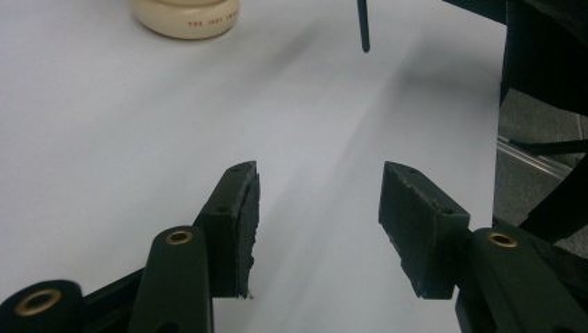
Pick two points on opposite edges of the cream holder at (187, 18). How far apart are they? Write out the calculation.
Real size ≈ 8.8 cm
Edge pixels: (137, 20), (236, 20)
Apparent size = 236 − 137 = 99 px
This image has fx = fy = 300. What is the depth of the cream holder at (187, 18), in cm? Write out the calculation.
Distance from the camera = focal length × real size ÷ apparent size = 300 × 8.8 ÷ 99 = 26.7 cm
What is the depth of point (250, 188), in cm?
9.3
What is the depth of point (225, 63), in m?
0.273
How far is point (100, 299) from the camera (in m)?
0.060
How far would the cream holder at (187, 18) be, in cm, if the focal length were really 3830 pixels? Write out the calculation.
Distance from the camera = focal length × real size ÷ apparent size = 3830 × 8.8 ÷ 99 = 340.4 cm
